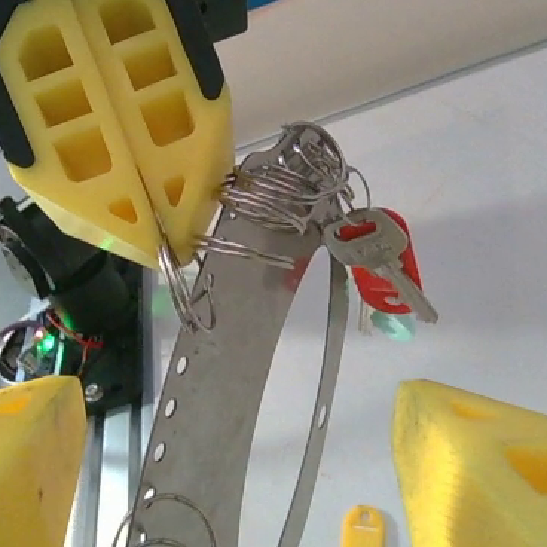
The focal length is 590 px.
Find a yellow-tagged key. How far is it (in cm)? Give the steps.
Pixel: (363, 526)
Edges: (344, 529), (384, 529)
Apparent size = 384 − 344 = 40 px
Actual size ≈ 2.1 cm
Depth = focal length × actual size ÷ apparent size = 590 × 2.1 ÷ 40 = 31.0 cm
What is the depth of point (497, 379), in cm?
36.2
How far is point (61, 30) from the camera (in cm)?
12.4
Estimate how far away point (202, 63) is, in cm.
12.7
